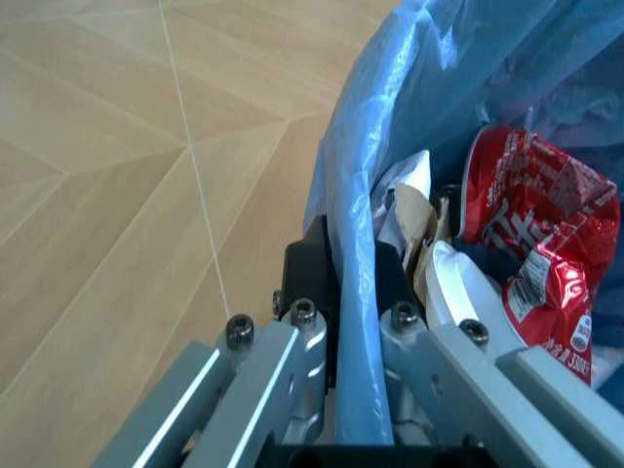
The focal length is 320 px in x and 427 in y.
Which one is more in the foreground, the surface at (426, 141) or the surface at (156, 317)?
the surface at (426, 141)

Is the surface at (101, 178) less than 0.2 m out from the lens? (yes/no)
no

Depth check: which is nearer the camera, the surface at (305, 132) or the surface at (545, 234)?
the surface at (545, 234)

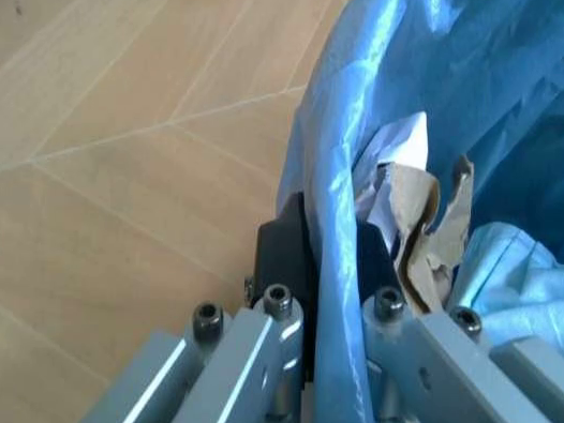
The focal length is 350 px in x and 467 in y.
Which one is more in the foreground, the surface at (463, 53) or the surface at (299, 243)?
the surface at (299, 243)

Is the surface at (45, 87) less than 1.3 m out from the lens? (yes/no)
yes

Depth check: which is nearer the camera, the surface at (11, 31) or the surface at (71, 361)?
the surface at (71, 361)

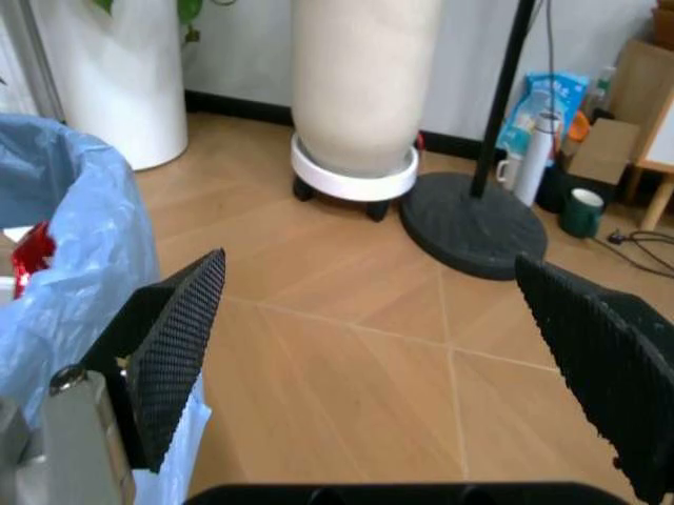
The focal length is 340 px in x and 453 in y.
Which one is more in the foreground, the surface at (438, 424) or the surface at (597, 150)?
the surface at (438, 424)

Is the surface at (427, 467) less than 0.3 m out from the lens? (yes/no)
no

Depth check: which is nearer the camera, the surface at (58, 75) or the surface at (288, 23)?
the surface at (58, 75)

